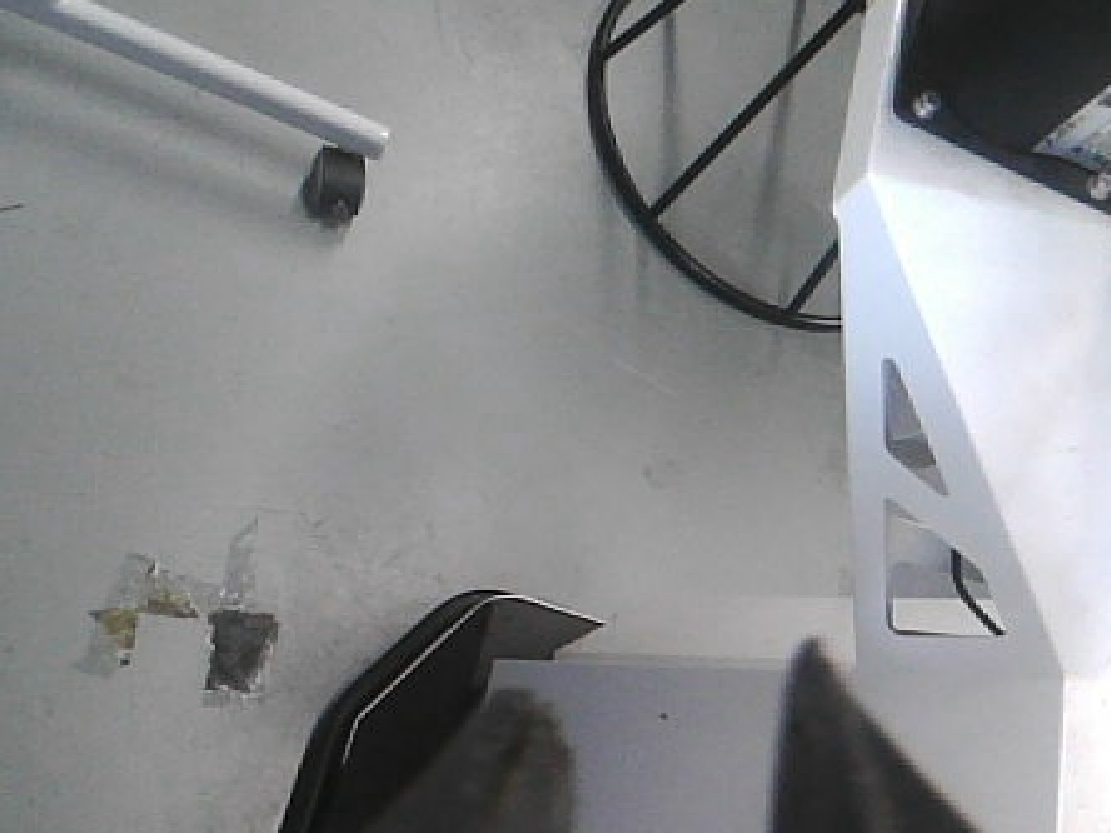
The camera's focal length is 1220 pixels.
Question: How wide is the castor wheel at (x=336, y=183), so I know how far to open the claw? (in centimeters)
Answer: Close to 5.2 centimeters.

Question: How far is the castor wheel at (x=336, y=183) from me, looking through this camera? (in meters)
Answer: I'd estimate 1.105 meters.

